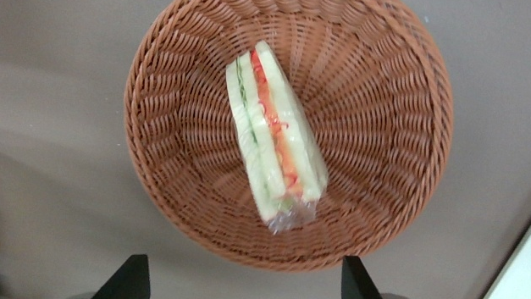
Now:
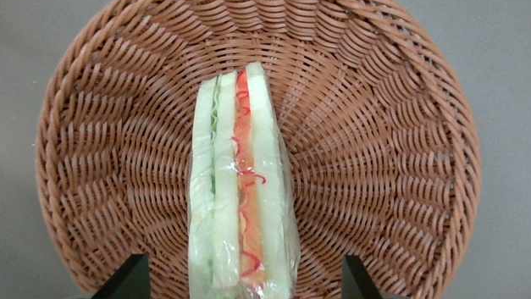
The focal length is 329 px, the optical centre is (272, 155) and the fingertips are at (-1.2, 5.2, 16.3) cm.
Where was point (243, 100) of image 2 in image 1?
[259, 72]
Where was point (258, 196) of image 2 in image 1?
[286, 137]
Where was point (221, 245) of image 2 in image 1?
[269, 173]
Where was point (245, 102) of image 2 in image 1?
[261, 73]
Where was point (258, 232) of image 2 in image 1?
[291, 160]
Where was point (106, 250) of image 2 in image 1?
[192, 204]
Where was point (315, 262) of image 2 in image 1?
[344, 179]
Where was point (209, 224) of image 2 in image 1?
[258, 163]
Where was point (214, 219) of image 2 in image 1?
[261, 158]
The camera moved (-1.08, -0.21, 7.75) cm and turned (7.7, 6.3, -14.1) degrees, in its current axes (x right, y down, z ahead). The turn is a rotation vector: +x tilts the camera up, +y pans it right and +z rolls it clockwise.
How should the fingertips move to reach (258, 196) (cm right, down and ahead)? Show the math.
Match in image 1: (286, 137)
Lens distortion: small
Corrected for the turn = (286, 137) rotated by (-7.7, -6.3, 14.1) degrees = (249, 180)
Disparity in y = 180 − 196 = -16 px
Pixels from centre = 180 − 155 = 25 px
Depth = (focal length × move down − pixels from centre × move ahead) ÷ disparity = (329 × (-0.21) − 25 × 7.75) ÷ (-16) = (-69.09 − 193.75) ÷ (-16) = -262.84 ÷ (-16) = 16.4 cm
Right of the camera = (x − centre x) × depth ÷ focal length = (258 − 272) × 16.4 ÷ 329 = -0.7 cm
Down from the camera = (y − centre y) × depth ÷ focal length = (196 − 155) × 16.4 ÷ 329 = 2.0 cm
From the fingertips = (right, down, depth) − fingertips = (-0.7, 2.0, 16.4) − (-1.2, 5.2, 16.3) = (0.5, -3.2, 0.1) cm
Would closing now pinch that exact spot? no
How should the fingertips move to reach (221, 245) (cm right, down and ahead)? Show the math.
Match in image 1: (269, 173)
Lens distortion: small
Corrected for the turn = (269, 173) rotated by (-7.7, -6.3, 14.1) degrees = (223, 212)
Disparity in y = 212 − 245 = -33 px
Pixels from centre = 212 − 155 = 57 px
Depth = (focal length × move down − pixels from centre × move ahead) ÷ disparity = (329 × (-0.21) − 57 × 7.75) ÷ (-33) = (-69.09 − 441.75) ÷ (-33) = -510.84 ÷ (-33) = 15.5 cm
Right of the camera = (x − centre x) × depth ÷ focal length = (221 − 272) × 15.5 ÷ 329 = -2.4 cm
Down from the camera = (y − centre y) × depth ÷ focal length = (245 − 155) × 15.5 ÷ 329 = 4.2 cm
From the fingertips = (right, down, depth) − fingertips = (-2.4, 4.2, 15.5) − (-1.2, 5.2, 16.3) = (-1.2, -1.0, -0.8) cm
Would closing now pinch that exact spot? maybe
